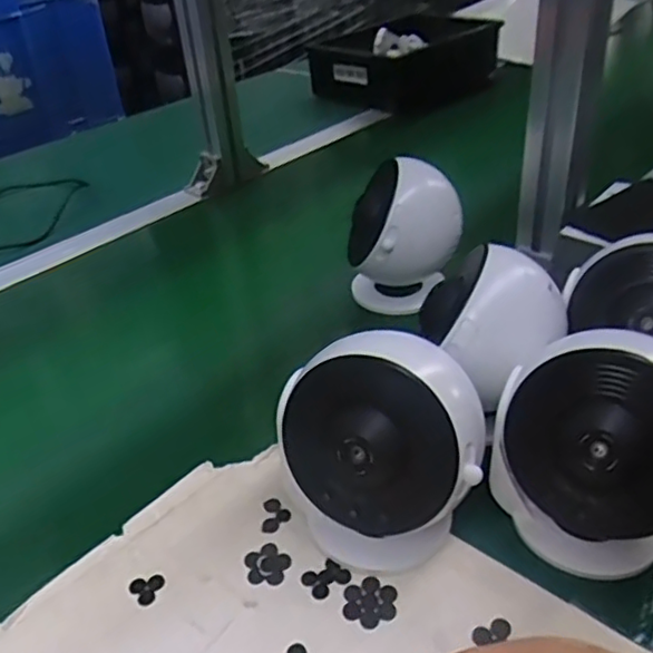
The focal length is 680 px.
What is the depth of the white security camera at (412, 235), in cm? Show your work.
Opposite edges: (404, 156), (404, 315)
True size ≈ 13.8 cm
Apparent size = 315 - 156 = 159 px
Distance from the camera = focal length * true size / apparent size = 680 * 13.8 / 159 = 59.0 cm
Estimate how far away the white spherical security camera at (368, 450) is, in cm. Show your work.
Opposite edges: (380, 330), (380, 572)
True size ≈ 13.5 cm
Apparent size = 572 - 330 = 242 px
Distance from the camera = focal length * true size / apparent size = 680 * 13.5 / 242 = 37.9 cm
